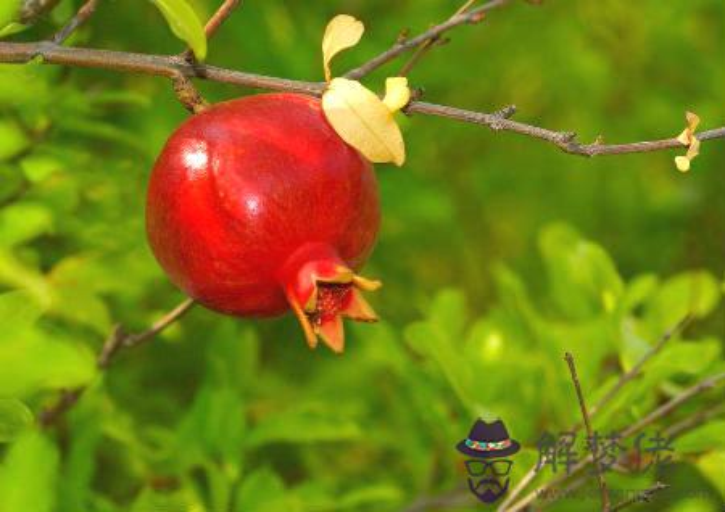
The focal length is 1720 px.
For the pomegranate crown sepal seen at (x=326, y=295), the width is 0.031m.
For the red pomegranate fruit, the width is 0.074m.
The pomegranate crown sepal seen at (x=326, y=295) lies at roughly 0.610m from the camera.
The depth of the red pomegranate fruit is 0.570m.
